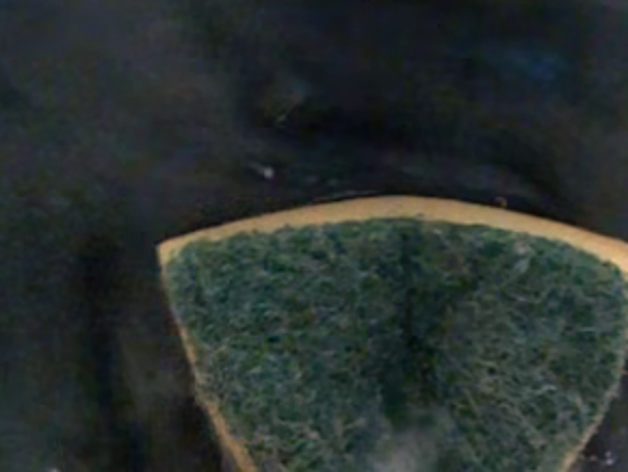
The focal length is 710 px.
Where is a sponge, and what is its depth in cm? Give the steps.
Pixel: (406, 328)
Opposite edges: (180, 337), (583, 443)
Span in pixels = sqrt((583 - 180)^2 + (443 - 337)^2) = 417 px
Real span: about 5.0 cm
Distance from the camera = focal length * real span / span in pixels = 710 * 5.0 / 417 = 8.5 cm
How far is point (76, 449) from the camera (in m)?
0.092
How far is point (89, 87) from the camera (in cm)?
9.3
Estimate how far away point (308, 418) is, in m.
0.081
